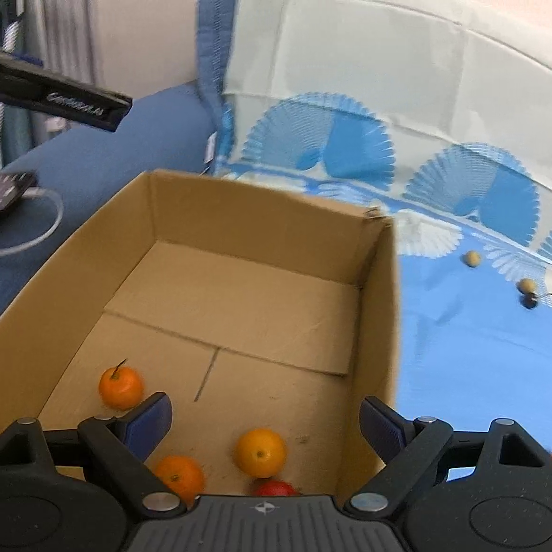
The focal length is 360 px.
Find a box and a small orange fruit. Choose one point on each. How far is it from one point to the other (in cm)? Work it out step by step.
Box: pixel (252, 304), depth: about 38.1 cm
Small orange fruit: pixel (260, 451), depth: about 23.8 cm
Offset across the image: about 10.9 cm
Depth offset = 38.1 - 23.8 = 14.3 cm
Straight-line distance = sqrt(offset across the image^2 + depth offset^2) = sqrt(10.9^2 + 14.3^2) = 18.0 cm
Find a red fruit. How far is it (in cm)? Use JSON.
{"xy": [273, 487], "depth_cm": 22.7}
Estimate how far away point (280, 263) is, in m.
0.416
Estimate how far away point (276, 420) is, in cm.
29.5
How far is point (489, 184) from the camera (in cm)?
49.7
